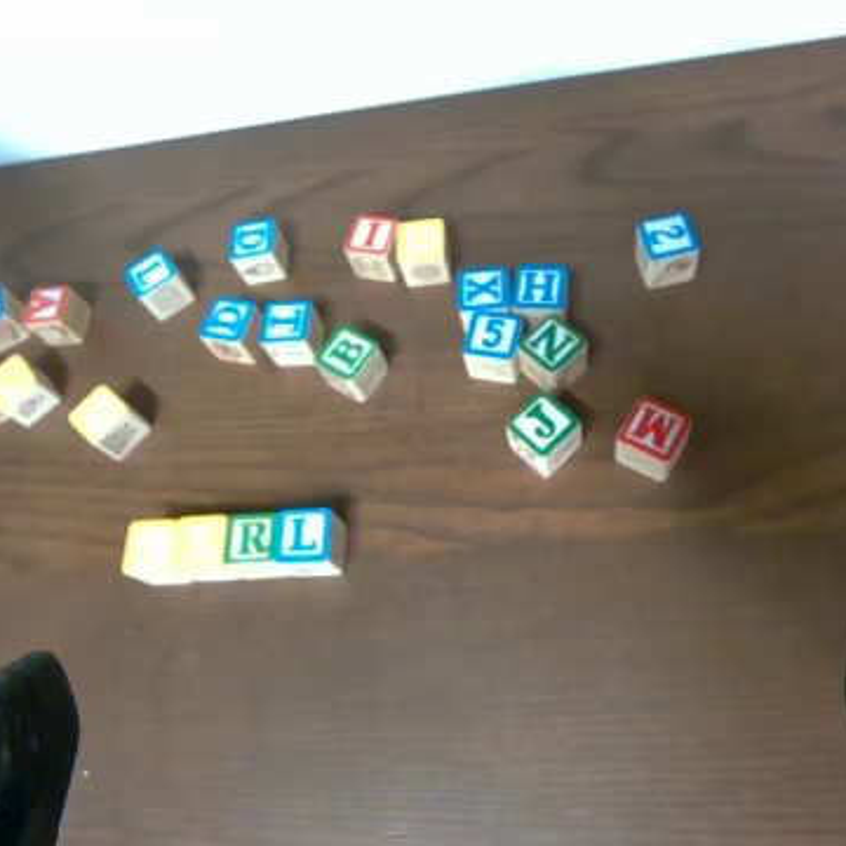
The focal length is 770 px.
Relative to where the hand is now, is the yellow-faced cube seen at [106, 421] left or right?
left

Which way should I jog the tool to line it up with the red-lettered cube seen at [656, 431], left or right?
right

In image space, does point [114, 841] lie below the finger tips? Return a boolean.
True

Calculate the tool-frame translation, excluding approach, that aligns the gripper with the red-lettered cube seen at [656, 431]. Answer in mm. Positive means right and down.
114, 101

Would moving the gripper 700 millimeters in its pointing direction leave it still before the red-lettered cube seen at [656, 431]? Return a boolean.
False

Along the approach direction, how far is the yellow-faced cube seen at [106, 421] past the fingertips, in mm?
354

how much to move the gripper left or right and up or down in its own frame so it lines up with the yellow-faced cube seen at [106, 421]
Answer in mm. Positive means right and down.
-206, 125

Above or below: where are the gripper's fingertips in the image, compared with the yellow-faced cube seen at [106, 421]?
Below

